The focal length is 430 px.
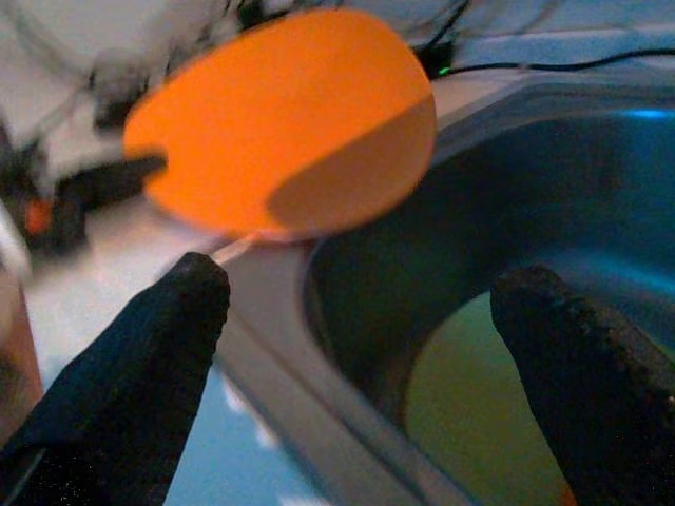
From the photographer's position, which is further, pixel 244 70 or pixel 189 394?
pixel 244 70

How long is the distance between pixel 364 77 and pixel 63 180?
242 millimetres

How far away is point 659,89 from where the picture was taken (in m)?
0.366

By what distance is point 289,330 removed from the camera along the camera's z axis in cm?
21.7

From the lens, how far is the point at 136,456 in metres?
0.061

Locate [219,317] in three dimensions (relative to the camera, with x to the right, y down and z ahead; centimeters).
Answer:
(-2.7, 1.6, 9.5)

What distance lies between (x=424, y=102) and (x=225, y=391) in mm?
250

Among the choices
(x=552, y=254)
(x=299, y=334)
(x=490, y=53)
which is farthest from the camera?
(x=490, y=53)

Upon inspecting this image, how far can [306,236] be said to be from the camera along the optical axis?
28.7 centimetres

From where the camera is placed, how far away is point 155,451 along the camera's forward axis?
6.5 centimetres

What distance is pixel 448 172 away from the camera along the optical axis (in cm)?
36.0

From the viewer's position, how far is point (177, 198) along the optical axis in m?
0.318

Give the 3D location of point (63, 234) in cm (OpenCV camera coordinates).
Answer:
(-20.4, -0.7, 30.8)

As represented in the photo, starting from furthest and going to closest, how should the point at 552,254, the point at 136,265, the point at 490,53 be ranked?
1. the point at 490,53
2. the point at 552,254
3. the point at 136,265

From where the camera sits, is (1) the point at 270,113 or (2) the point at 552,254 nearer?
(1) the point at 270,113

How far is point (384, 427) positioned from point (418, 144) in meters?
0.210

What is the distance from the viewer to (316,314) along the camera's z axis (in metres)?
0.247

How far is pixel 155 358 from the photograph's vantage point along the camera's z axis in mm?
66

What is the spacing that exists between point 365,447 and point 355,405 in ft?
0.069

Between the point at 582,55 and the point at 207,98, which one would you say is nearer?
the point at 207,98

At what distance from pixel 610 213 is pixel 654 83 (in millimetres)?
123

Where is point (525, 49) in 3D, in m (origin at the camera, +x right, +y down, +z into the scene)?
(0.216, -0.228, 0.493)

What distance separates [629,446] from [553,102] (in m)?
0.412
